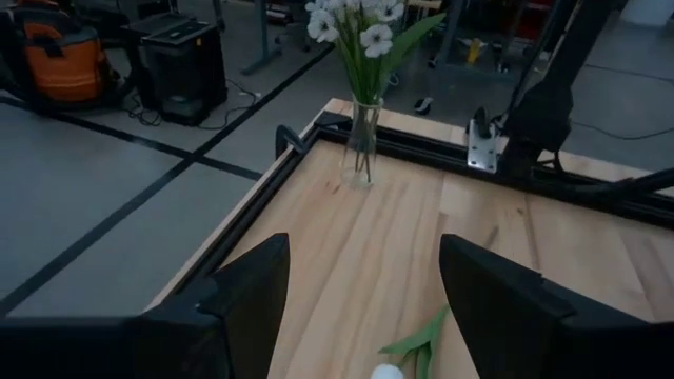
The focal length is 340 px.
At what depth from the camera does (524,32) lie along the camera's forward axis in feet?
10.35

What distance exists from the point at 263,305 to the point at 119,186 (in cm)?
204.2

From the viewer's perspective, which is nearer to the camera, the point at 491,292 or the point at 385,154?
the point at 491,292

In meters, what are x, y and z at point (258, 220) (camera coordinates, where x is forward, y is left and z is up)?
(0.489, 0.116, -0.040)

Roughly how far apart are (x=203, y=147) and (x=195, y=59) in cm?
55.3

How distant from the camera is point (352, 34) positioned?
1.352 ft

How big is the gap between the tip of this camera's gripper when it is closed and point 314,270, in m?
0.33

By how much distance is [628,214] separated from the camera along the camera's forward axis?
561 millimetres

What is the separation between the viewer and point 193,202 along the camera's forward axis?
5.670ft

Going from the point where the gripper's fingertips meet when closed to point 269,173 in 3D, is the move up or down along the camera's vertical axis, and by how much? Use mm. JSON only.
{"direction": "up", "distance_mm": 51}

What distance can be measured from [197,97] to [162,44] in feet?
1.24

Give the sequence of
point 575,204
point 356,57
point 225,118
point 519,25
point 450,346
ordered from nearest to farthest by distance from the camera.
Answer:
point 450,346, point 356,57, point 575,204, point 225,118, point 519,25

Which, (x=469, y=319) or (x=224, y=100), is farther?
(x=224, y=100)

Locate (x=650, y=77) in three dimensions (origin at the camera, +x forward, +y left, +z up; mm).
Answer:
(3687, -3396, 1260)

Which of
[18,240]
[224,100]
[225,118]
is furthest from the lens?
[224,100]

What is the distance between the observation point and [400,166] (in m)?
0.62

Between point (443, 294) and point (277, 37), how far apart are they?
3.90 metres

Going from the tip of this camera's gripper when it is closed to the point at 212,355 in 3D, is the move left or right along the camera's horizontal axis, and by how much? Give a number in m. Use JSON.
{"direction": "left", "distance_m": 0.031}

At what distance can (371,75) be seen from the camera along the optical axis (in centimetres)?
44.2

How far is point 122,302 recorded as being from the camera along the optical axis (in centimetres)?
129.2

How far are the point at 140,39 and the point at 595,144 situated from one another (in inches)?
123.40

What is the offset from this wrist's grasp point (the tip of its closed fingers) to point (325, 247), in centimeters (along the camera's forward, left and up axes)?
(35.0, 2.8, -5.5)

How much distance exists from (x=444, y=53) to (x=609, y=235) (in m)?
2.64

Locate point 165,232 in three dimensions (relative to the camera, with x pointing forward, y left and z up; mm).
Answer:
(1569, 802, -182)

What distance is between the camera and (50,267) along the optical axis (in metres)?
1.38

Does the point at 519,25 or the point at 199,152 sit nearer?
the point at 199,152

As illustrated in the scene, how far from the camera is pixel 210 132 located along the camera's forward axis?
7.347 ft
